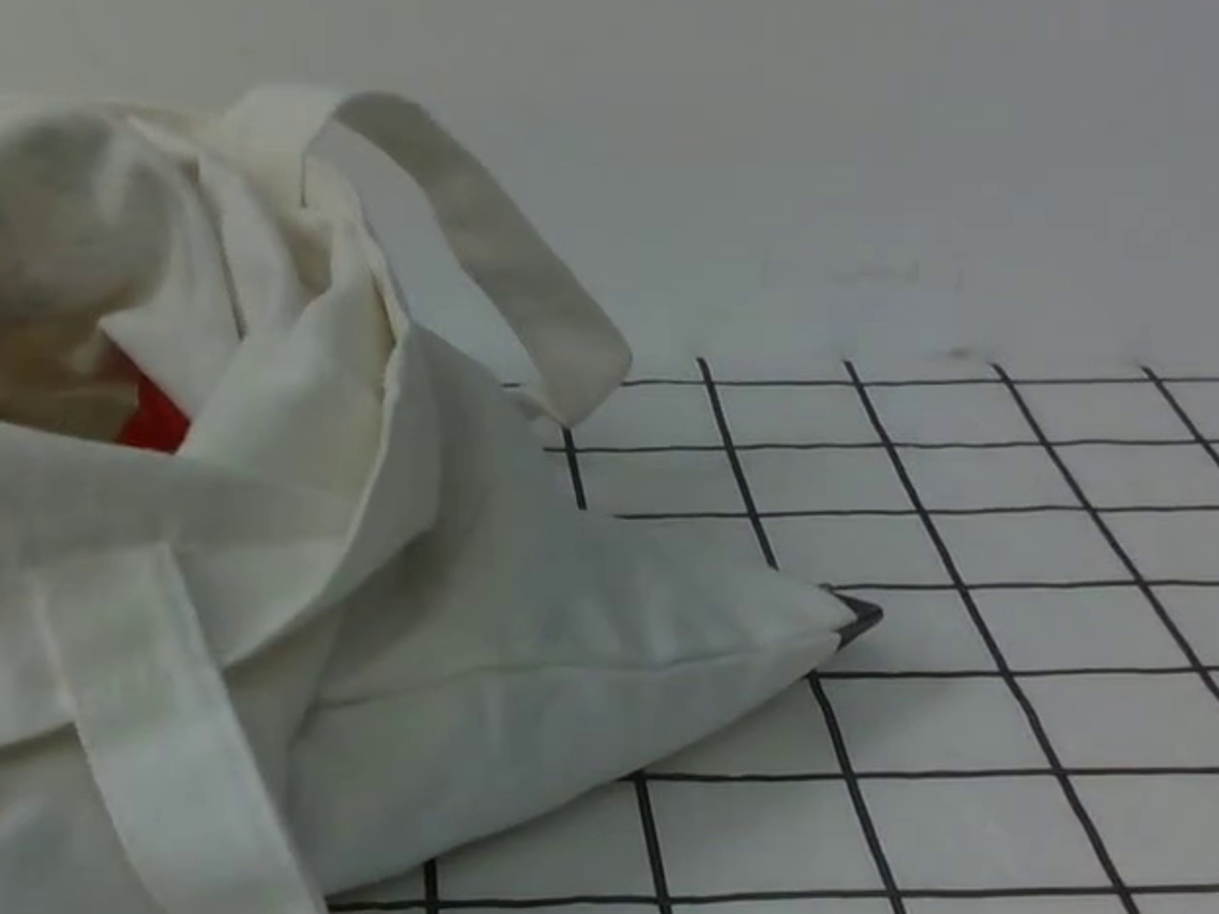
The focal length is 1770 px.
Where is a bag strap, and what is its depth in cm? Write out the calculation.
Pixel: (196, 809)
Edge pixels: (115, 829), (264, 776)
Apparent span = √((264 - 115)² + (829 - 776)²) = 158 px
Physical span ≈ 2.6 cm
Depth = focal length × physical span / apparent span = 1770 × 2.6 / 158 = 29.1 cm
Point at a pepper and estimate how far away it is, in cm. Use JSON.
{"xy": [153, 418], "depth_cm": 38.6}
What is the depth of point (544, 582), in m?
0.35
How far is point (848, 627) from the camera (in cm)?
40.9
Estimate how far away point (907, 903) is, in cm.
36.8
